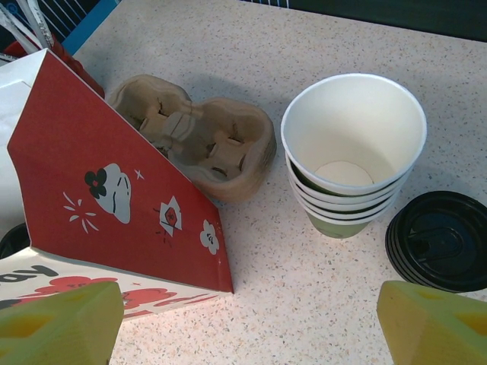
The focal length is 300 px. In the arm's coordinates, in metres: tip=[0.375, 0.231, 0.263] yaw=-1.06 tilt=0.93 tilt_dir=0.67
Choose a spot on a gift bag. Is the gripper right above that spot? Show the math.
Gift bag: pixel (114, 214)
Going straight down, the gripper lands at: (299, 320)
Gap right in the picture: about -0.086 m
Gap up in the picture: about 0.049 m
Picture right, in the arm's axes = (cos(yaw), sin(yaw)) = (cos(-1.06), sin(-1.06)) = (0.489, -0.872)
Picture up, in the arm's axes = (-sin(yaw), cos(yaw)) = (0.872, 0.489)
Move = gap right * picture right + gap up * picture up = -0.086 * (0.489, -0.872) + 0.049 * (0.872, 0.489) = (0.001, 0.099) m
Goal = tip + move = (0.375, 0.231) + (0.001, 0.099) = (0.376, 0.330) m
Length of the move = sqrt(0.001^2 + 0.099^2) = 0.099 m
Lined up (within 0.02 m)? 0.099 >= 0.02, so no
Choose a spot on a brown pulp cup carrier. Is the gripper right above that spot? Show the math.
Brown pulp cup carrier: pixel (218, 140)
Going straight down, the gripper lands at: (299, 320)
Gap right in the picture: about -0.076 m
Gap up in the picture: about 0.201 m
Picture right, in the arm's axes = (cos(yaw), sin(yaw)) = (cos(-1.06), sin(-1.06)) = (0.489, -0.872)
Picture up, in the arm's axes = (-sin(yaw), cos(yaw)) = (0.872, 0.489)
Move = gap right * picture right + gap up * picture up = -0.076 * (0.489, -0.872) + 0.201 * (0.872, 0.489) = (0.138, 0.165) m
Goal = tip + move = (0.375, 0.231) + (0.138, 0.165) = (0.513, 0.396) m
Length of the move = sqrt(0.138^2 + 0.165^2) = 0.215 m
Lined up (within 0.02 m)? 0.215 >= 0.02, so no
